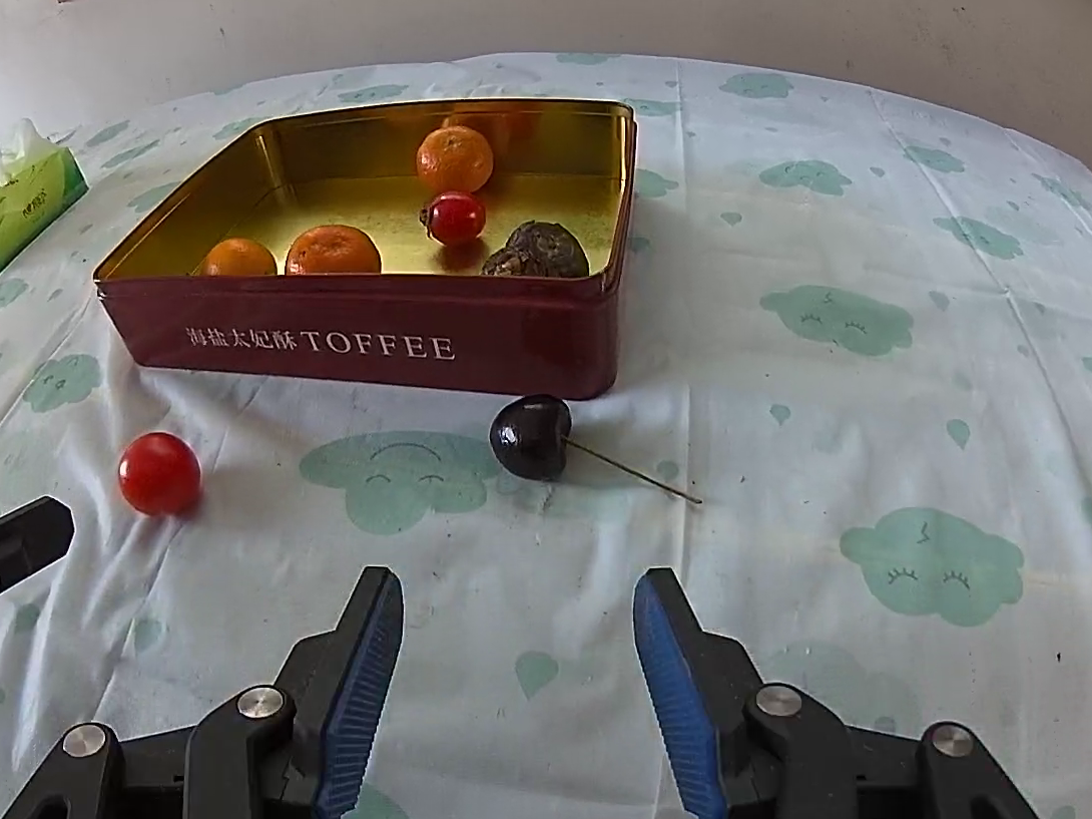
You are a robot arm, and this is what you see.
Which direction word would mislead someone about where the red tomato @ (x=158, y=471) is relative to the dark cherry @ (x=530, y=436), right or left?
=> right
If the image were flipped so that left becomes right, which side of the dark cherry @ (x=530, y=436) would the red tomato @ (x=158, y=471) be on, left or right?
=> right
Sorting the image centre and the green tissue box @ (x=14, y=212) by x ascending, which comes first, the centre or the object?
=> the object
